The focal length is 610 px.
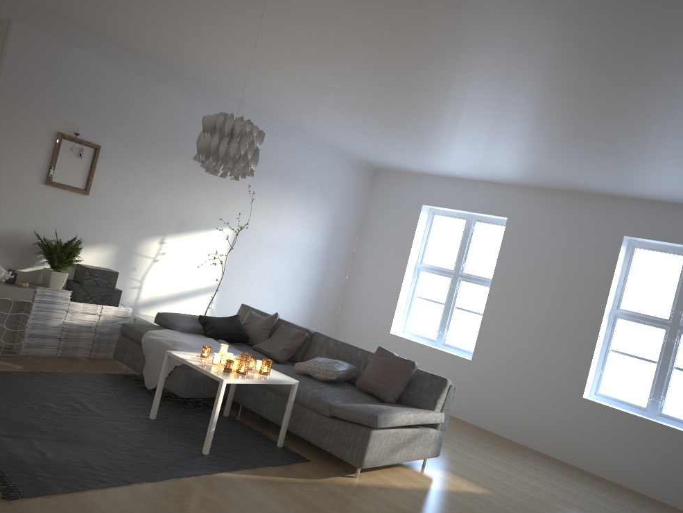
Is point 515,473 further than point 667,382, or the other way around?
point 667,382

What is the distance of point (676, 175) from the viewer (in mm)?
5058

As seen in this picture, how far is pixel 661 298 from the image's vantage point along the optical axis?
623cm

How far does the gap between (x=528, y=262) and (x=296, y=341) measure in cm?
290

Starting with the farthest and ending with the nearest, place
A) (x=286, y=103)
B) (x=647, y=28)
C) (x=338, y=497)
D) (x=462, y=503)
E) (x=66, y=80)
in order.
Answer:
(x=286, y=103) > (x=66, y=80) > (x=462, y=503) > (x=338, y=497) > (x=647, y=28)

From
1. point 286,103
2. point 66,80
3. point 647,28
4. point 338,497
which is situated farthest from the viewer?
point 286,103

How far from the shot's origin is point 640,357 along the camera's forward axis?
20.5ft

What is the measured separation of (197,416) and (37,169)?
252 centimetres

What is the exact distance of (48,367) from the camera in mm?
5013

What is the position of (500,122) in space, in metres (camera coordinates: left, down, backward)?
(-1.24, -1.04, -4.81)

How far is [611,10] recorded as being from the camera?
2.71 m

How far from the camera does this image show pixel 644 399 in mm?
6166

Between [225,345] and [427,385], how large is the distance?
5.34 feet

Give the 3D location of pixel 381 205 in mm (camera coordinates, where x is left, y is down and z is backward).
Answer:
(-538, -698, -8384)

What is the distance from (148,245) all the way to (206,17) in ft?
8.99

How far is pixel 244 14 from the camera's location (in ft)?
12.8

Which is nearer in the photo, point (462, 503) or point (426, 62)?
point (426, 62)

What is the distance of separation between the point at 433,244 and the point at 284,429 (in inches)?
164

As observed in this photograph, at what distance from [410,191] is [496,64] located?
4453 mm

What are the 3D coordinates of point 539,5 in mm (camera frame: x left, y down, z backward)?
(-905, -1146, -2831)

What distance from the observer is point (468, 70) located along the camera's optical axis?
3.87 metres

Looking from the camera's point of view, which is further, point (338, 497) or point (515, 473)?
point (515, 473)

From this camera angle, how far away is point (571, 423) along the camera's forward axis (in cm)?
633
